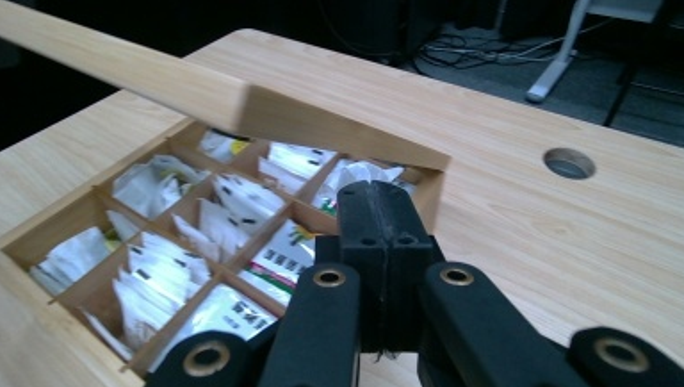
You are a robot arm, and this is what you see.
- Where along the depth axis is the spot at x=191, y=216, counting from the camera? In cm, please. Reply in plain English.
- The distance from the camera to the spot at x=191, y=216 is 28.4 centimetres.
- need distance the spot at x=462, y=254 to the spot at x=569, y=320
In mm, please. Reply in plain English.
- Straight-line distance, the spot at x=462, y=254 to the spot at x=569, y=320: 87 millimetres.
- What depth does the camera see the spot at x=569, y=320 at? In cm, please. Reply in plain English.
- In camera coordinates, the spot at x=569, y=320 has a depth of 28.1 centimetres.
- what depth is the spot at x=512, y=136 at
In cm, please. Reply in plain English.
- Looking through the camera, the spot at x=512, y=136 is about 43.1 centimetres away.
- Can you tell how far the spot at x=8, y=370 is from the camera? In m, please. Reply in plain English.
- From where the picture was taken, the spot at x=8, y=370 is about 0.269 metres away.
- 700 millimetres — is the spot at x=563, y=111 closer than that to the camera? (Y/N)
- N
